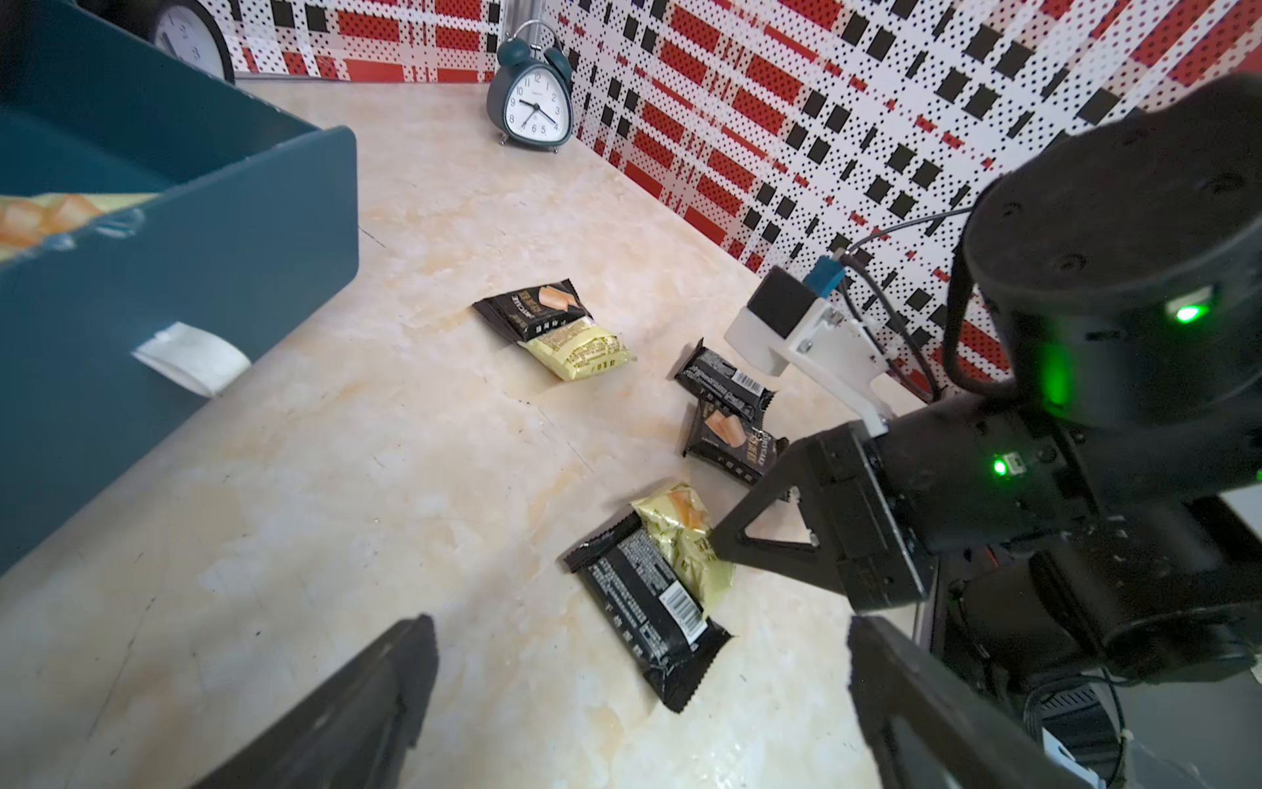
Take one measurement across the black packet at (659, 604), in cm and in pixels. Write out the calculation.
True size ≈ 4.1 cm
Endpoints: (620, 634), (683, 587)
Apparent size = √((683 - 620)² + (634 - 587)²) = 79 px
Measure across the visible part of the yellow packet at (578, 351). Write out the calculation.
True size ≈ 3.9 cm
Endpoints: (567, 324), (588, 376)
Apparent size = √((588 - 567)² + (376 - 324)²) = 56 px
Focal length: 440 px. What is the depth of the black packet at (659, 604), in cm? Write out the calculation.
Distance from the camera = focal length × true size / apparent size = 440 × 4.1 / 79 = 22.8 cm
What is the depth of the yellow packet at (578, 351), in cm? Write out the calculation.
Distance from the camera = focal length × true size / apparent size = 440 × 3.9 / 56 = 30.6 cm
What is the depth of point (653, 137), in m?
0.62
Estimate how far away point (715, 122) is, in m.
0.56
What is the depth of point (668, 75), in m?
0.57
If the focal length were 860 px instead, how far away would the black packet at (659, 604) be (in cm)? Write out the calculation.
Distance from the camera = focal length × true size / apparent size = 860 × 4.1 / 79 = 44.6 cm
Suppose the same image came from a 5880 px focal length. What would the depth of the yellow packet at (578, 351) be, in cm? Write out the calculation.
Distance from the camera = focal length × true size / apparent size = 5880 × 3.9 / 56 = 409.5 cm
